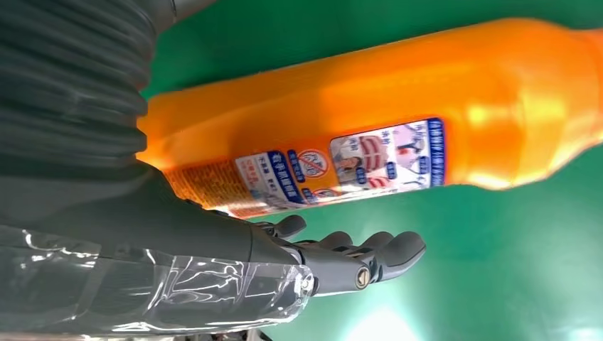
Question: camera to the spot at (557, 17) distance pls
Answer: The spot at (557, 17) is at a depth of 157 millimeters.

